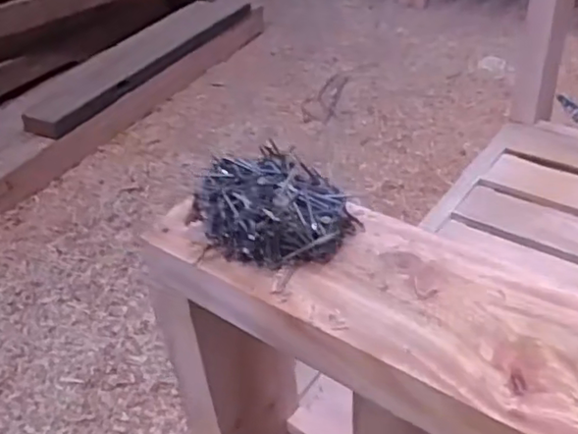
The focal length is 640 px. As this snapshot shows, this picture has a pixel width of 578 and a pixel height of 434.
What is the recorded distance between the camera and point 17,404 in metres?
1.03

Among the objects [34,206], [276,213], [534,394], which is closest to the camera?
[534,394]

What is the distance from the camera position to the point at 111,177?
1.53 m

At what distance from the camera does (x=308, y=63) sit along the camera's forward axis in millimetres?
2036

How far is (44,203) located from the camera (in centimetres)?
144.9

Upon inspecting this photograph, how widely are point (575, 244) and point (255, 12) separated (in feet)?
5.62

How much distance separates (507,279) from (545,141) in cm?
64.8

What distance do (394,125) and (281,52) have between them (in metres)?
0.63

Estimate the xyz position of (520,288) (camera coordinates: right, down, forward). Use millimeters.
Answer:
(114, 35, 317)

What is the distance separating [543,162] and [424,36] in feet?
4.29

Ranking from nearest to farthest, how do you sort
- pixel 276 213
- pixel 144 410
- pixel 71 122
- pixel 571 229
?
1. pixel 276 213
2. pixel 571 229
3. pixel 144 410
4. pixel 71 122

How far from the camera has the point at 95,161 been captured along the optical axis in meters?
1.59

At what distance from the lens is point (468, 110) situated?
5.582 ft

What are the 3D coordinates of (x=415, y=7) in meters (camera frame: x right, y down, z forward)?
(0.438, -0.726, 2.211)

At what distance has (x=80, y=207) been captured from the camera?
145.1cm

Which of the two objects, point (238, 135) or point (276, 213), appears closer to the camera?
point (276, 213)

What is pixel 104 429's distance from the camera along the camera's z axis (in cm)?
99.6

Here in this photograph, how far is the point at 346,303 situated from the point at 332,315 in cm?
1.1

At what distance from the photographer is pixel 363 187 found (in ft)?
4.82

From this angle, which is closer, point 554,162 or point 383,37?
point 554,162

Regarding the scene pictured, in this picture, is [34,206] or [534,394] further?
[34,206]

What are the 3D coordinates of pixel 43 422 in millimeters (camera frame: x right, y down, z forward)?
(-384, 322, 998)

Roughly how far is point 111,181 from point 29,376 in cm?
56.8
